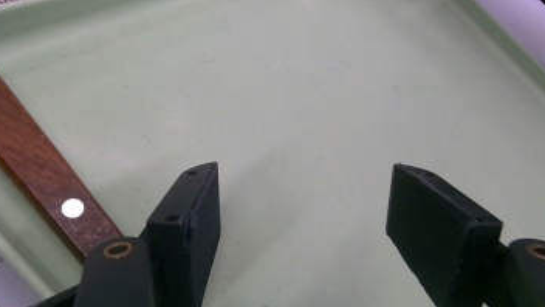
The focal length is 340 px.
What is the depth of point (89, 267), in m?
0.061
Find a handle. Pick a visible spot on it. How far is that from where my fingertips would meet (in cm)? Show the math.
Where the fingertips would meet: pixel (301, 190), depth ~ 11.2 cm
Handle: pixel (28, 154), depth ~ 9.9 cm
Ahead = object depth - fingertip depth = 9.9 - 11.2 = -1.3 cm
Right of the fingertips ~ -8.2 cm
Down from the fingertips ~ -1.1 cm
Total distance = sqrt(ahead**2 + right**2 + down**2) = sqrt((-1.3)**2 + (-8.2)**2 + (-1.1)**2) = 8.4 cm
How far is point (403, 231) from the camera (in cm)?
9.4
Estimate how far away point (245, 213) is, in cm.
13.3
